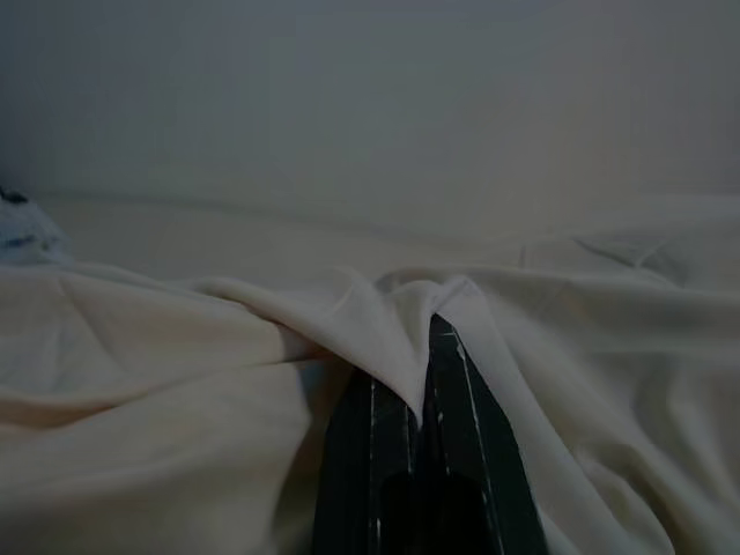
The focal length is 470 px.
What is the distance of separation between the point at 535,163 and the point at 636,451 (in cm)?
88.3

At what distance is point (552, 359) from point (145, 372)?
97 millimetres

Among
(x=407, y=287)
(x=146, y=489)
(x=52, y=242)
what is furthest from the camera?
(x=52, y=242)

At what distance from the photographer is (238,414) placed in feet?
0.30

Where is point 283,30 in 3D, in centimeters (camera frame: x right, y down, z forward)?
(-15.0, -40.4, 76.9)

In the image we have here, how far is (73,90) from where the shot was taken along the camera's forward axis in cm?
78.2

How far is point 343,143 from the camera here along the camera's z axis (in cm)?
85.5

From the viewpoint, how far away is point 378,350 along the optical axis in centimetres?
8.4

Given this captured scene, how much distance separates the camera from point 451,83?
32.26 inches

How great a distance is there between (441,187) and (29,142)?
74.0 centimetres

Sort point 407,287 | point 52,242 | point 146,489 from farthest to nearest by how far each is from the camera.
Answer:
point 52,242
point 407,287
point 146,489

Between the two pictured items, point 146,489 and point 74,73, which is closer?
point 146,489

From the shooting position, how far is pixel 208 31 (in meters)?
0.76

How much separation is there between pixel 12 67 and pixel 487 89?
79.3cm

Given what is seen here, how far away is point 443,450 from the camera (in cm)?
6.9

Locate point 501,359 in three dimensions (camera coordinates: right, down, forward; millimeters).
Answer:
(29, 19, 109)

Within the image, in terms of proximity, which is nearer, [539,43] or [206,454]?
[206,454]

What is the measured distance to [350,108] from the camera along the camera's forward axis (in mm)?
825

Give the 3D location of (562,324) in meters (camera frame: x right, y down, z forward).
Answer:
(0.053, 0.014, 0.133)

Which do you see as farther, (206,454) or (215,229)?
(215,229)

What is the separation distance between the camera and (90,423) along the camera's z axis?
84mm

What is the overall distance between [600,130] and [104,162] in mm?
913

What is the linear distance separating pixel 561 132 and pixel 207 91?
0.64m
